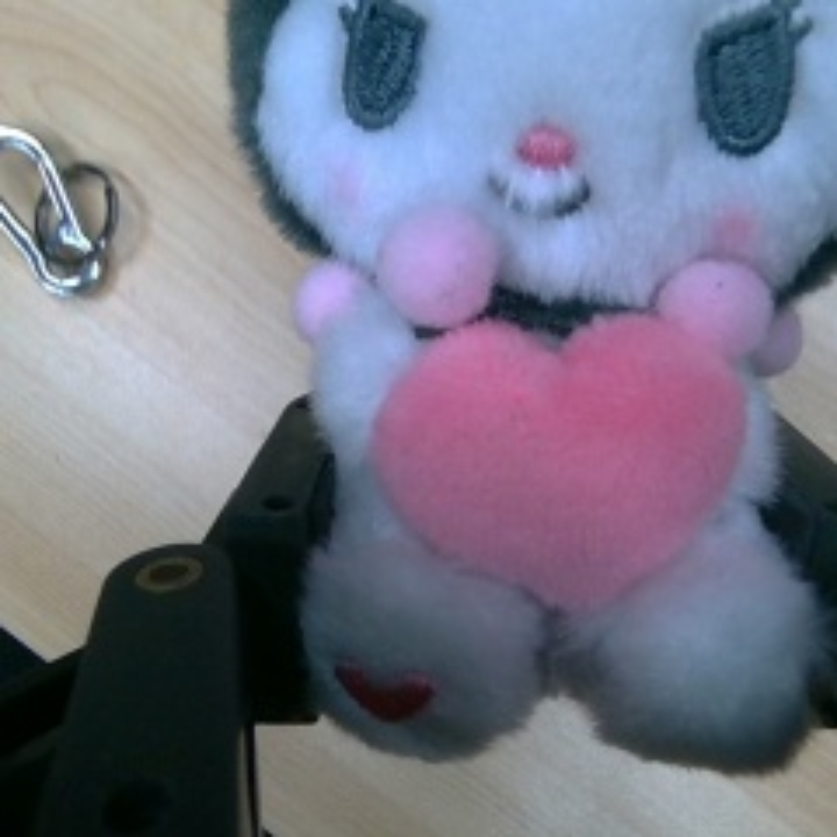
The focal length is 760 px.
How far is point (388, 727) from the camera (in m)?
0.07
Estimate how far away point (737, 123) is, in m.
0.07
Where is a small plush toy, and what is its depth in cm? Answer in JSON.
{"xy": [577, 179], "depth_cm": 6.8}
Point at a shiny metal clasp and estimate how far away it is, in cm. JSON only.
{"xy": [61, 252], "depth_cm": 21.3}
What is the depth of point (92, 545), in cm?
22.0
